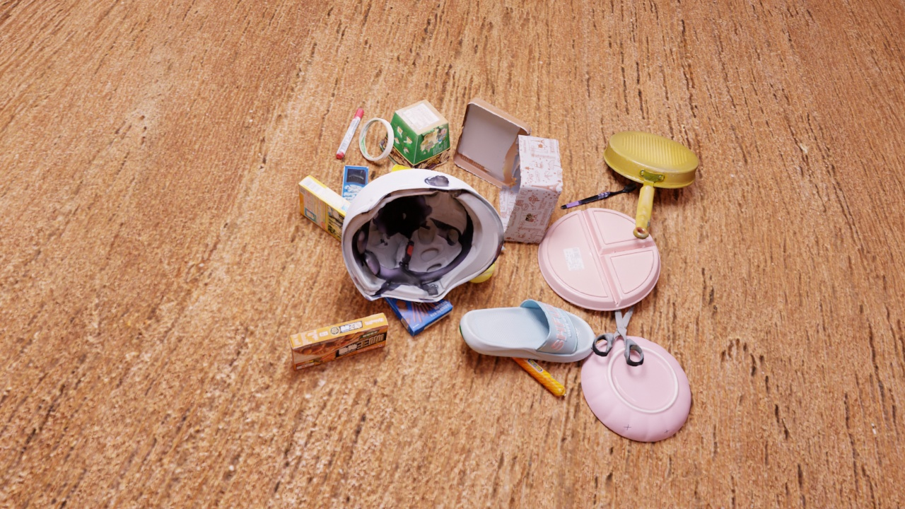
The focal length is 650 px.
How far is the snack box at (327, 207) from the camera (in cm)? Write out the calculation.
Opposite edges: (306, 176), (340, 238)
True size ≈ 12.9 cm
Size in the image = √((340 - 306)² + (238 - 176)²) = 71 px
Depth = focal length · true size / size in the image = 650 · 12.9 / 71 = 118.1 cm
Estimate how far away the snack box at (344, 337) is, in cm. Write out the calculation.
Opposite edges: (291, 353), (388, 329)
True size ≈ 15.9 cm
Size in the image = √((388 - 291)² + (353 - 329)²) = 100 px
Depth = focal length · true size / size in the image = 650 · 15.9 / 100 = 103.3 cm
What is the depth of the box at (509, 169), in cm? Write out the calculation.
Opposite edges: (507, 114), (507, 241)
True size ≈ 24.4 cm
Size in the image = 241 - 114 = 127 px
Depth = focal length · true size / size in the image = 650 · 24.4 / 127 = 124.9 cm
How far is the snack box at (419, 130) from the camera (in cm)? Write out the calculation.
Opposite edges: (421, 100), (421, 168)
True size ≈ 13.8 cm
Size in the image = 168 - 100 = 68 px
Depth = focal length · true size / size in the image = 650 · 13.8 / 68 = 131.9 cm
